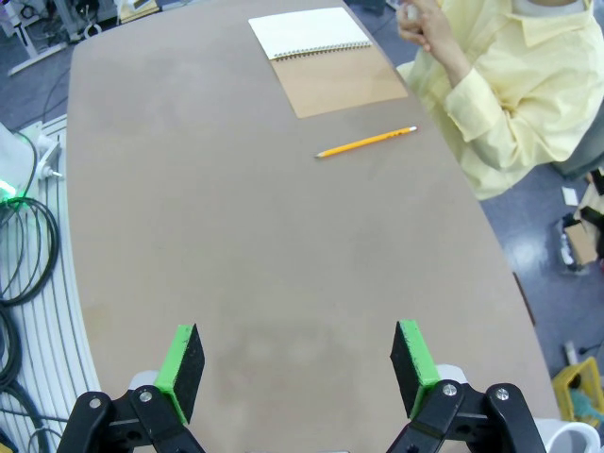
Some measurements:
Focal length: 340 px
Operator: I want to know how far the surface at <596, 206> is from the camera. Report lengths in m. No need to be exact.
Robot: The camera is 1.66 meters from the surface at <596, 206>.
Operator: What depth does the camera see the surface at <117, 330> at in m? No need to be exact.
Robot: Roughly 0.38 meters from the viewpoint.
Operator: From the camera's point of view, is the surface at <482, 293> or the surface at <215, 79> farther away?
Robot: The surface at <215, 79> is the farther one.
